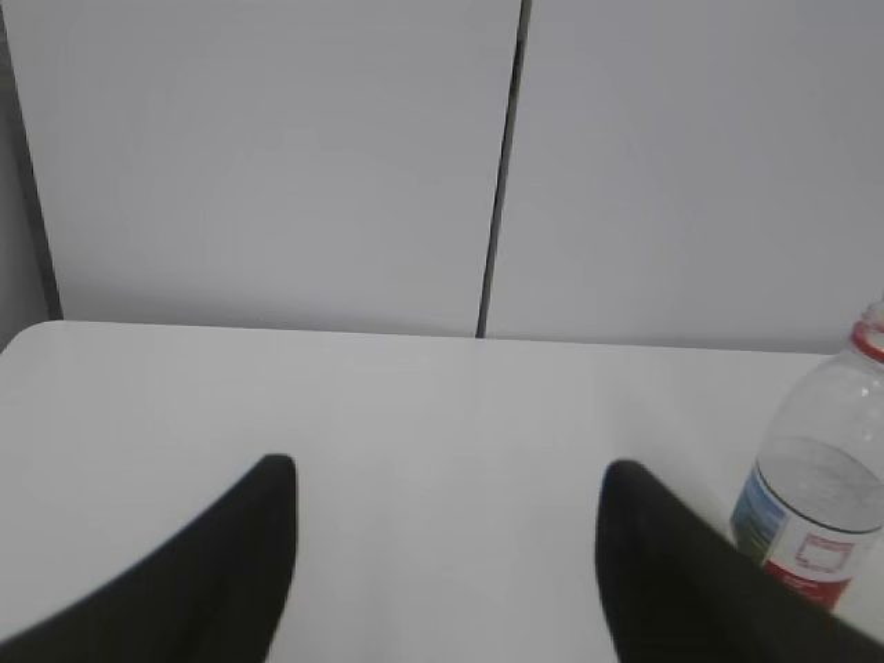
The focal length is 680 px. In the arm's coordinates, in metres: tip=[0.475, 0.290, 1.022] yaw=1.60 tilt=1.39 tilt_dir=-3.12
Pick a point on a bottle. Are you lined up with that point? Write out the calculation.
Bottle: pixel (818, 484)
Where the gripper would land, going straight down: below the picture
Offset right in the picture ≈ 0.176 m
Offset up in the picture ≈ 0.141 m
Picture right, in the arm's axes = (cos(yaw), sin(yaw)) = (cos(1.60), sin(1.60)) = (-0.029, 1.000)
Picture up, in the arm's axes = (-sin(yaw), cos(yaw)) = (-1.000, -0.029)
Move = offset right * picture right + offset up * picture up = 0.176 * (-0.029, 1.000) + 0.141 * (-1.000, -0.029) = (-0.146, 0.172) m
Goal = tip + move = (0.475, 0.290) + (-0.146, 0.172) = (0.329, 0.462) m
Distance to move = sqrt((-0.146)^2 + 0.172^2) = 0.226 m
Lined up (within 0.02 m)? 0.226 >= 0.02, so no
